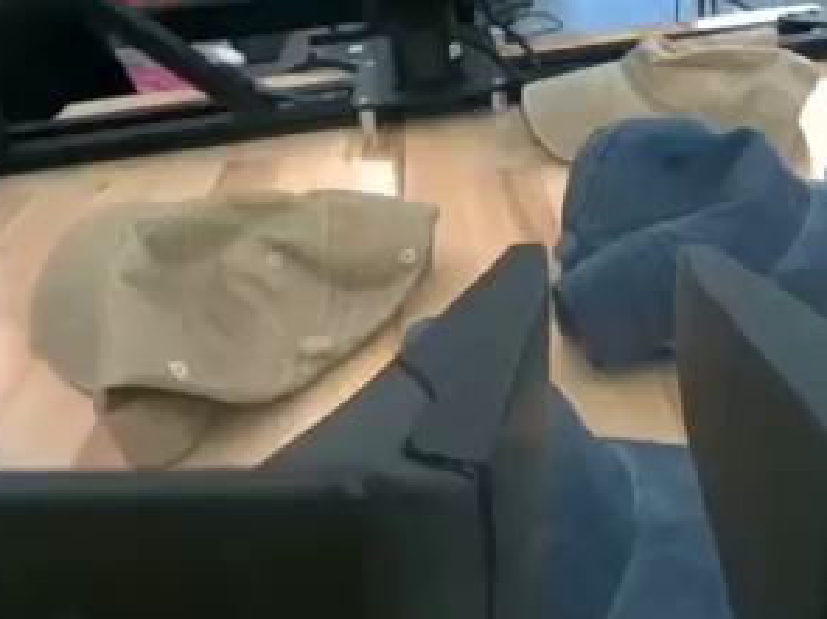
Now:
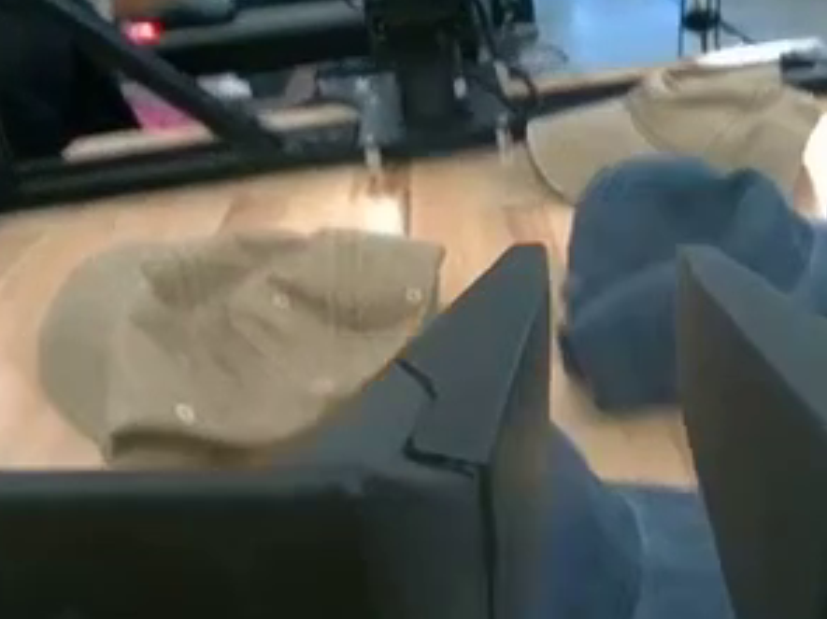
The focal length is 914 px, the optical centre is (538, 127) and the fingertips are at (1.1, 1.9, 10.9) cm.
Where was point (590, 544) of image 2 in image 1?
[584, 496]
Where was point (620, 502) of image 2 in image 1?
[614, 457]
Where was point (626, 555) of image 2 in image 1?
[620, 511]
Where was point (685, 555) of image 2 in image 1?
[677, 509]
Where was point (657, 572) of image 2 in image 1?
[650, 526]
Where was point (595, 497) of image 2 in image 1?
[590, 454]
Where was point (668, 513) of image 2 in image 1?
[661, 468]
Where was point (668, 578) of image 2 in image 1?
[661, 532]
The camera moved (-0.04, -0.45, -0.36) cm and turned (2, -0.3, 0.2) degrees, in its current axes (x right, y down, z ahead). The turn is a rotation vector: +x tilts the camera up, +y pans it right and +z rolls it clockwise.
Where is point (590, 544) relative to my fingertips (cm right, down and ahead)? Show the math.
Match in image 1: (584, 496)
Lens distortion: small
With the camera's turn undone = (584, 496) rotated by (-2, 0.3, -0.2) degrees = (591, 534)
Parallax in y = 534 - 544 = -10 px
Pixels from centre = 534 - 127 = 407 px
Depth = (focal length · move down - pixels from centre · move ahead) / parallax = (914 · (-0.45) - 407 · (-0.36)) / (-10) = (-411.3 - (-146.52)) / (-10) = -264.78 / (-10) = 26.5 cm
Right of the camera = (x - centre x) · depth / focal length = (590 - 538) · 26.5 / 914 = 1.5 cm
Down from the camera = (y - centre y) · depth / focal length = (544 - 127) · 26.5 / 914 = 12.1 cm
Offset = (right, down, depth) - fingertips = (1.5, 12.1, 26.5) - (1.1, 1.9, 10.9) = (0.4, 10.2, 15.6) cm
Would the fingertips close on that exact spot? no
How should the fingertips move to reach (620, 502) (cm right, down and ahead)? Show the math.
Match in image 1: (614, 457)
Lens distortion: small
With the camera's turn undone = (614, 457) rotated by (-2, 0.3, -0.2) degrees = (621, 493)
Parallax in y = 493 - 502 = -9 px, too small to triangulate
Depth ≈ 29.3 cm
Right of the camera = (x - centre x) · depth / focal length = (620 - 538) · 29.3 / 914 = 2.6 cm
Down from the camera = (y - centre y) · depth / focal length = (502 - 127) · 29.3 / 914 = 12.0 cm
Offset = (right, down, depth) - fingertips = (2.6, 12.0, 29.3) - (1.1, 1.9, 10.9) = (1.5, 10.1, 18.4) cm
Would the fingertips close on that exact spot? no
